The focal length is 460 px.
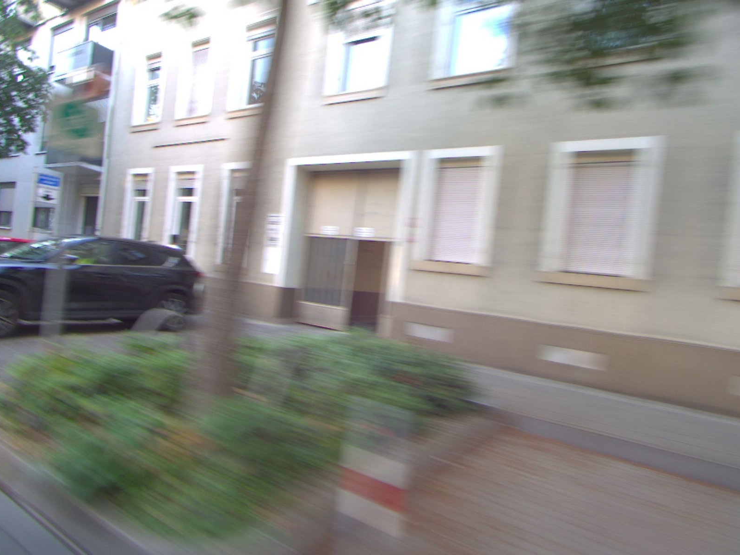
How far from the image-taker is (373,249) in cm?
1402

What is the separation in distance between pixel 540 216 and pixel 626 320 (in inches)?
83.2

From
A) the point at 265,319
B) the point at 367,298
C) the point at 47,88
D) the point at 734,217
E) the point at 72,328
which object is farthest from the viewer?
the point at 367,298

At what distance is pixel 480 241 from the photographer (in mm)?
8225

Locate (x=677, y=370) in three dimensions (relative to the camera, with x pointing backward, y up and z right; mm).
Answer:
(-6323, -1281, 4427)

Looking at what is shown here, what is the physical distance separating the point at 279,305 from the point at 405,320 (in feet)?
11.6

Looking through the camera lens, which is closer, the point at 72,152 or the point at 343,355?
the point at 72,152

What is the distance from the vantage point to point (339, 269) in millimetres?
10828

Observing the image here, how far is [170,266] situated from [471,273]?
570 centimetres

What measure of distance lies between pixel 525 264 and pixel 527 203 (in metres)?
1.01

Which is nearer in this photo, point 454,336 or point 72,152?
point 72,152

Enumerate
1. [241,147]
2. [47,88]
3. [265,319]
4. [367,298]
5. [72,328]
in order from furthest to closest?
1. [367,298]
2. [265,319]
3. [72,328]
4. [47,88]
5. [241,147]

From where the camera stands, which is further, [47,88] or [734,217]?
[734,217]

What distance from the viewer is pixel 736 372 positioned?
5.96 m

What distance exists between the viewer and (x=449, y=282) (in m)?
8.48

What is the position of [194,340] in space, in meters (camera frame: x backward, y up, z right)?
(-8.30, -1.09, -3.12)

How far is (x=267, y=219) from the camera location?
323 centimetres

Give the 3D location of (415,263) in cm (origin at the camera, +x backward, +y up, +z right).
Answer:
(-891, 25, 89)

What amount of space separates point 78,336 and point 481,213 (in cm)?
730

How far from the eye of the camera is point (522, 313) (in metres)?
7.69

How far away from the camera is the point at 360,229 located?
34.7 feet

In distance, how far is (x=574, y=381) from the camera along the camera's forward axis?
7081 mm

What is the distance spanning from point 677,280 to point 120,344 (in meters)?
8.56
